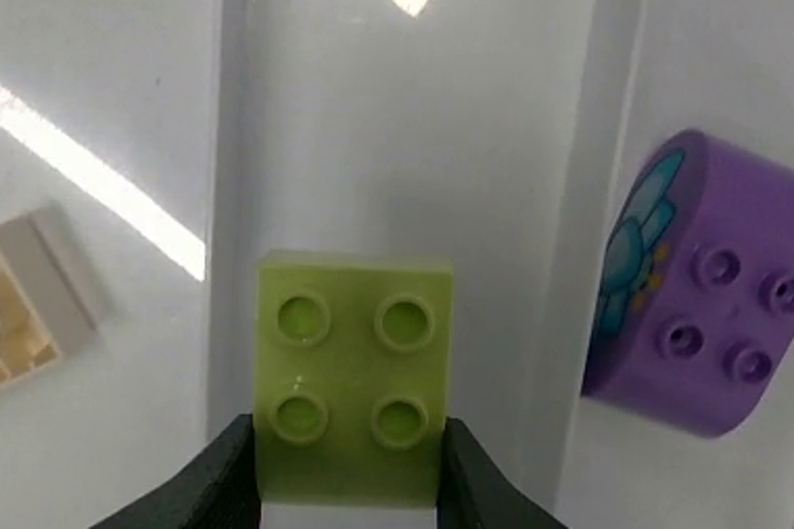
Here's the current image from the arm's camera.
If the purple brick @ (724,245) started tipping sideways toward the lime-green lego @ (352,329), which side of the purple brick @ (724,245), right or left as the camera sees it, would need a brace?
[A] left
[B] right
[A]
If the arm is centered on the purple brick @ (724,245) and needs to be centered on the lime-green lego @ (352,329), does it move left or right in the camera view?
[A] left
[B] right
[A]
